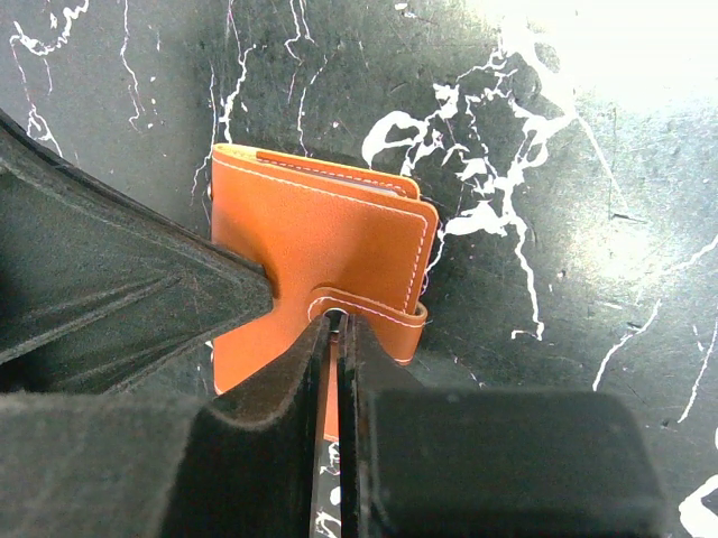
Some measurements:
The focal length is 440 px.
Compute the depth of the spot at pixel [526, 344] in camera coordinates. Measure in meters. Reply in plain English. The estimated depth of the spot at pixel [526, 344] from the camera is 0.155 m.
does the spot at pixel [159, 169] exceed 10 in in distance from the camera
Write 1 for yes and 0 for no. 0
